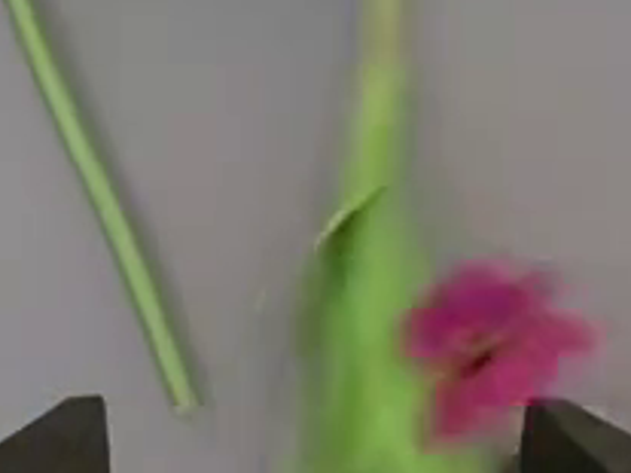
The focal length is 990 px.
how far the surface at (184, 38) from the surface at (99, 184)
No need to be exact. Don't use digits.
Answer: four centimetres
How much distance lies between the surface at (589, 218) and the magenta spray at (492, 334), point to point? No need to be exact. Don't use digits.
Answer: three centimetres
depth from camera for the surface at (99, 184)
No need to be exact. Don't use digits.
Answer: twenty centimetres
